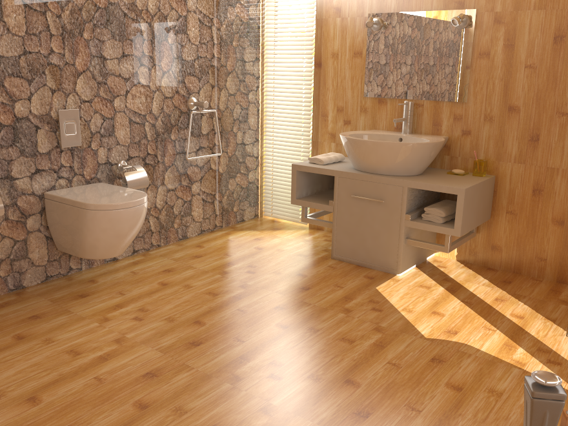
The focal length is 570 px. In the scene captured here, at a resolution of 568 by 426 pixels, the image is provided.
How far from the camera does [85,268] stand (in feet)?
10.9

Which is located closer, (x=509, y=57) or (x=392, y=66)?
(x=509, y=57)

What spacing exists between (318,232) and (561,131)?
1752 mm

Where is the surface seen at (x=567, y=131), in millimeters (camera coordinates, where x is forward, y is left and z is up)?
(3136, -1539, 440)

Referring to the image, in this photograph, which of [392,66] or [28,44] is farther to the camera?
[392,66]

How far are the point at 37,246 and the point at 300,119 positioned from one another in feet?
6.62

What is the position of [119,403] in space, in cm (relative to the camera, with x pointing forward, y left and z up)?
(204, 59, -69)

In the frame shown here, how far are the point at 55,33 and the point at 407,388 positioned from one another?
2410mm

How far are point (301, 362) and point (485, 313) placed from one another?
108 cm

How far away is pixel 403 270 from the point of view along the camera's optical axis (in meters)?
3.37

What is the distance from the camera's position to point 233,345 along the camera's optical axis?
2.49 meters

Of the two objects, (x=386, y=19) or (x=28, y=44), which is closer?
(x=28, y=44)

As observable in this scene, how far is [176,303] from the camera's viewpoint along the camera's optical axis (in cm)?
292

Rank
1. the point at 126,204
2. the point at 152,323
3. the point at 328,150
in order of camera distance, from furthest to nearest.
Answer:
the point at 328,150
the point at 126,204
the point at 152,323

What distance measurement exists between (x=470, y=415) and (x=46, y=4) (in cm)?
270

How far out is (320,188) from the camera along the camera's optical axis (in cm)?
394

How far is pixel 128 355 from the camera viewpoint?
2.38 meters

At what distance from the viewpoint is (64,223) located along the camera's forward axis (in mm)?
2957

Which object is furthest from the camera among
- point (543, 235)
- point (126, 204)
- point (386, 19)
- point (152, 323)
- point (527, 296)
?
point (386, 19)

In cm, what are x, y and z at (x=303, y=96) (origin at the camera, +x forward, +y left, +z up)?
(431, -15, 87)

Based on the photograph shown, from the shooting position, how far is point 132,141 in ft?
11.3

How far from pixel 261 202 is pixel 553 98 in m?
2.23

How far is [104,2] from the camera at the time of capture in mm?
3138
